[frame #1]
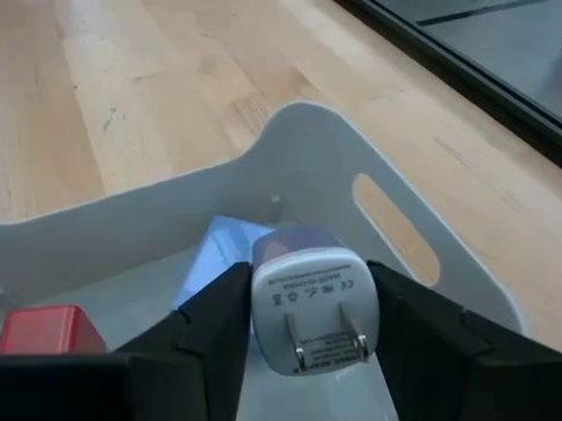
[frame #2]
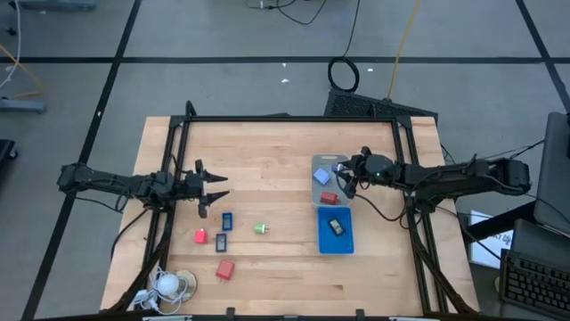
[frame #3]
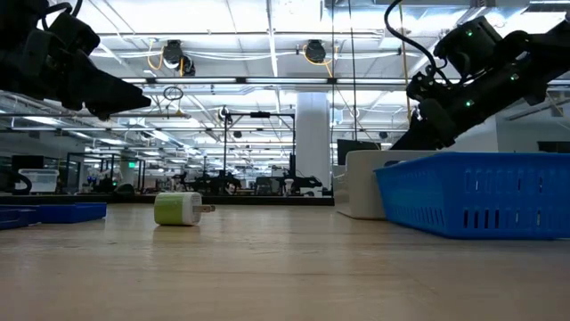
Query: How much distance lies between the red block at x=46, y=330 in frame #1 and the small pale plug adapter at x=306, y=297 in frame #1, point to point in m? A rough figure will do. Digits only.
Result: 0.11
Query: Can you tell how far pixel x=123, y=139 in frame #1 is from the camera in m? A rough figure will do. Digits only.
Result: 0.28
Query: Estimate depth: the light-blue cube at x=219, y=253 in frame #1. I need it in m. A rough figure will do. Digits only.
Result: 0.18
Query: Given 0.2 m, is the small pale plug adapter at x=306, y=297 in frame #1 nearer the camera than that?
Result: Yes.
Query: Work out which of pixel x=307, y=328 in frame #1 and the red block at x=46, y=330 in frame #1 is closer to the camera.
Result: pixel x=307, y=328 in frame #1
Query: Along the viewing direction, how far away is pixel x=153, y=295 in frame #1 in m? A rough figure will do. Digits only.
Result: 0.20
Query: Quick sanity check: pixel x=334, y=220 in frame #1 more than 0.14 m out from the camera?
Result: Yes.
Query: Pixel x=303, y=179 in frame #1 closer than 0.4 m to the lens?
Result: Yes.
